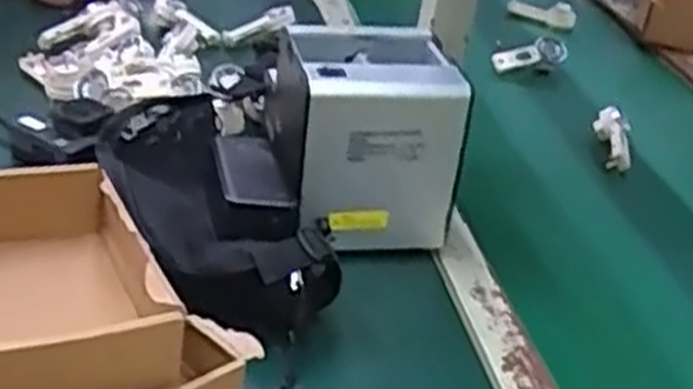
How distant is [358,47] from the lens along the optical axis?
0.816 meters

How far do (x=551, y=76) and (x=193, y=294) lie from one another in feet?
2.328

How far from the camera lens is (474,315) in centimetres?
74.9

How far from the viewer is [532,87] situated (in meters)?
1.239

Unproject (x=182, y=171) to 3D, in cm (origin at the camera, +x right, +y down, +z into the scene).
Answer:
(-13.8, -1.9, 83.7)

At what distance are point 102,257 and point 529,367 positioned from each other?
0.998 ft

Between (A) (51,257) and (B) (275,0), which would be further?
(B) (275,0)

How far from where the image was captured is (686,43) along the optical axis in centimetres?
140.3

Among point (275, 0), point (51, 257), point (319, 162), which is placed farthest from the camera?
point (275, 0)

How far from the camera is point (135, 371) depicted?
21.39 inches

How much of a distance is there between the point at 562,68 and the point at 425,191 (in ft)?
1.813

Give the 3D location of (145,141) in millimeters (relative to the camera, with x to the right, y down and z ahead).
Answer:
(-170, -45, 838)

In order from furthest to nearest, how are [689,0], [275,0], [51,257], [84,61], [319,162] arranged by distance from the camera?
1. [689,0]
2. [275,0]
3. [84,61]
4. [319,162]
5. [51,257]

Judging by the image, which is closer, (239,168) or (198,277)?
(198,277)

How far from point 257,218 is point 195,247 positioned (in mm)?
54

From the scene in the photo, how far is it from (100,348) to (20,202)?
0.560 ft

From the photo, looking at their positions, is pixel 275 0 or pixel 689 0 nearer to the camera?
pixel 275 0

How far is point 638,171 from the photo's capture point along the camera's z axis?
41.12 inches

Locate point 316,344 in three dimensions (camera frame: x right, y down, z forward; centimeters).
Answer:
(-2.1, 10.7, 71.0)

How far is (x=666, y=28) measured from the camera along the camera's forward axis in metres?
1.403

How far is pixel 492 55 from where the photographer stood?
123.9cm

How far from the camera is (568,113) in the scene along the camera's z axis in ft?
3.890

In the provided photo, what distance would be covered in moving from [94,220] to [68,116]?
8.43 inches
